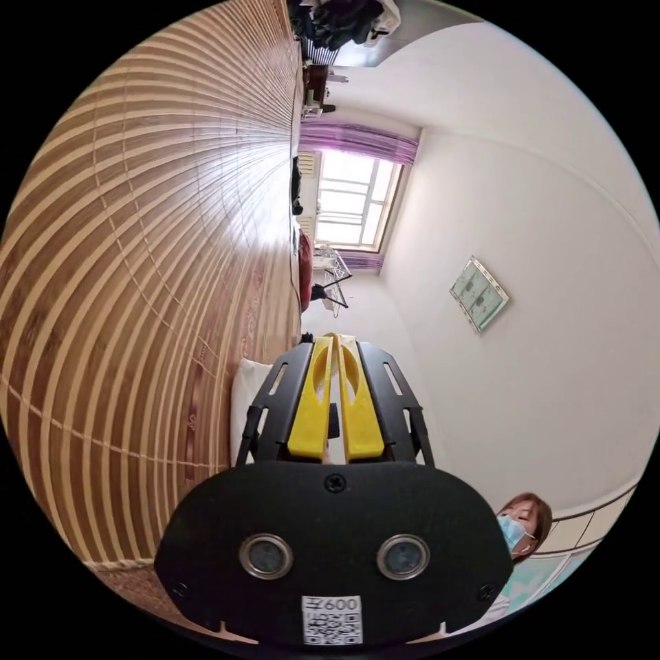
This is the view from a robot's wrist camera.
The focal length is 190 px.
Estimate the distance between the camera and the spot at pixel column 361, row 183. No need to be exact. Say it as you would aloud. three hundred sixty centimetres
Estimate the distance between the camera and the spot at pixel column 485, row 308. No need to be exact. Say it as you would aloud. two hundred seventeen centimetres
Estimate the distance between the camera and the spot at pixel column 468, row 289. No need to be exact. Say it as you would aloud. two hundred forty-three centimetres
Estimate the distance between the camera and the spot at pixel column 498, row 344. No need to be exact. Say it as you would aloud. two hundred six centimetres
Estimate the distance between the camera and the spot at pixel column 375, row 267. No need to be exact. Say it as you would aloud. five hundred eight centimetres
Estimate the distance between the camera and the spot at pixel column 440, row 370. No need to be exact. Say it as you would aloud. three hundred nineteen centimetres
